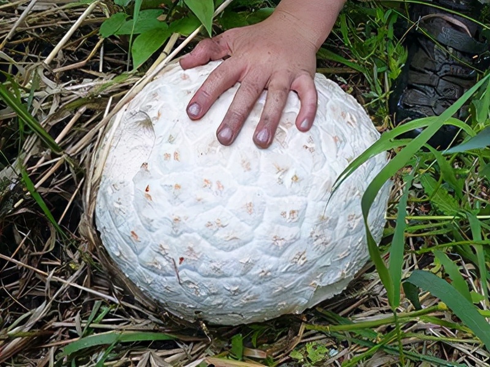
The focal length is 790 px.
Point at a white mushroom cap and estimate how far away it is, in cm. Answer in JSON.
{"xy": [236, 203], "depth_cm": 90.0}
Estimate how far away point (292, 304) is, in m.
0.966
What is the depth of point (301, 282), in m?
0.940
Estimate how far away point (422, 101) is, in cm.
126.5
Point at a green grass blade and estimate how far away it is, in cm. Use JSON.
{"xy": [399, 242], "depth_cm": 78.8}
